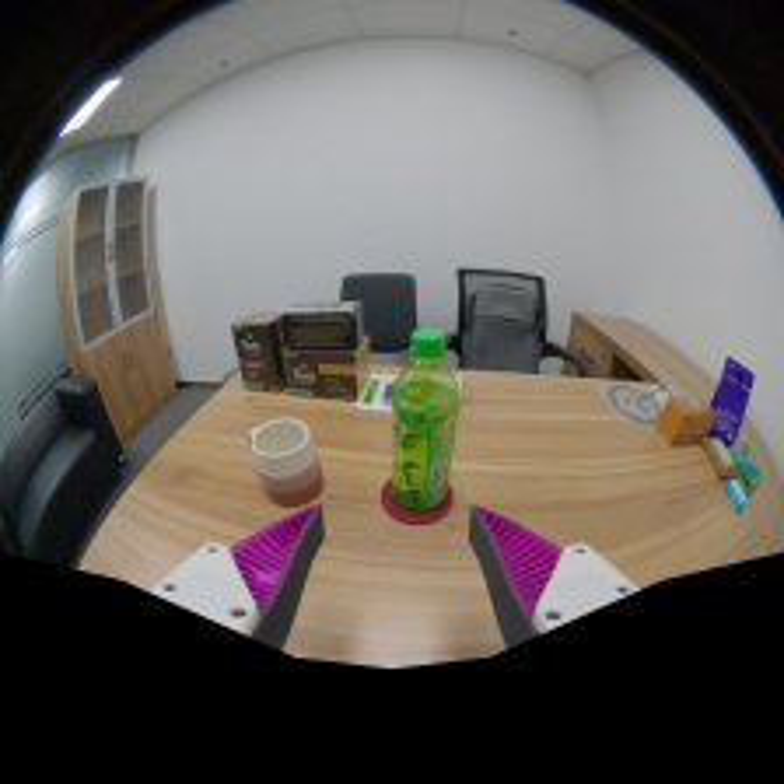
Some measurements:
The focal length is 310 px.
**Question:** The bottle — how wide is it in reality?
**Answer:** 58 millimetres

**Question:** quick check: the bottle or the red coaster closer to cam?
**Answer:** The bottle

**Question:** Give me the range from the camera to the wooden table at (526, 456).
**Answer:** 411 millimetres

